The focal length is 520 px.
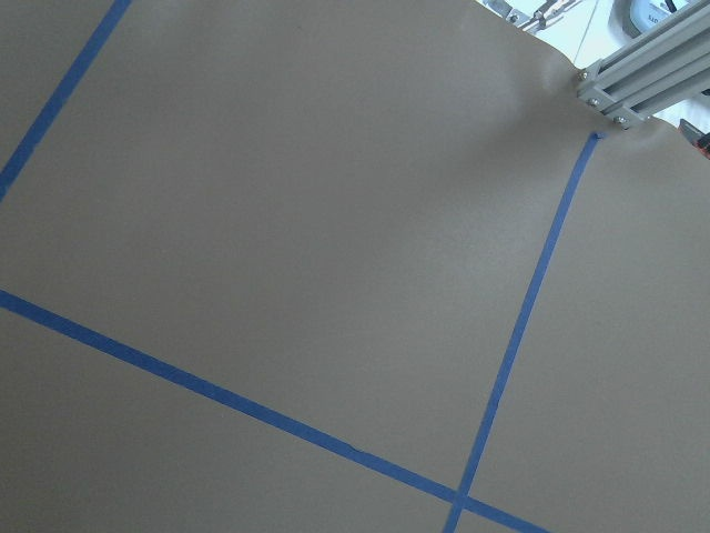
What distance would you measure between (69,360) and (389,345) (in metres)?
0.23

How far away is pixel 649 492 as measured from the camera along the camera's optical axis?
460mm

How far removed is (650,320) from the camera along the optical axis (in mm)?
482

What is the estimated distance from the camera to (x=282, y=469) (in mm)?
375

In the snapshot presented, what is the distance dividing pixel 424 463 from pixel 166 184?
288 mm

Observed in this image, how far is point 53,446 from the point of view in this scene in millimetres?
337

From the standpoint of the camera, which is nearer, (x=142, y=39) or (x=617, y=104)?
(x=142, y=39)

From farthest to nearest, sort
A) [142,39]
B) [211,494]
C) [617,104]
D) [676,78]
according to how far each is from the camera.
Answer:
[617,104] > [676,78] > [142,39] > [211,494]

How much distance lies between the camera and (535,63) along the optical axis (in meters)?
0.48

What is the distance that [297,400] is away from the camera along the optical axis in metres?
0.38

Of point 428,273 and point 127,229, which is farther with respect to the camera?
point 428,273

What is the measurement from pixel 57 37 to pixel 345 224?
0.25 m

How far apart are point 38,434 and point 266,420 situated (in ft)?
0.48

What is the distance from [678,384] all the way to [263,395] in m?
0.39

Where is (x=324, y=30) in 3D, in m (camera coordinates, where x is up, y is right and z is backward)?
(0.196, -0.026, -0.424)

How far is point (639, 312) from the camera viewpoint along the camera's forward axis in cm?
48.0

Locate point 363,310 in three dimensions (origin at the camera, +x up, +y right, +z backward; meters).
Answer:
(-0.032, 0.006, -0.406)

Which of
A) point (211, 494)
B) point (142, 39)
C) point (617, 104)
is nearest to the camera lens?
point (211, 494)

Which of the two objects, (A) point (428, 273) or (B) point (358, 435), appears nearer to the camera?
(B) point (358, 435)

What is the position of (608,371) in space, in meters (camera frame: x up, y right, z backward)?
(-0.091, 0.227, -0.463)

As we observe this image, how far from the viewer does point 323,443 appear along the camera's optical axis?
0.39m

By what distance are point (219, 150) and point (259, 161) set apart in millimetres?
30

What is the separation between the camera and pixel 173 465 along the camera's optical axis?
1.166ft
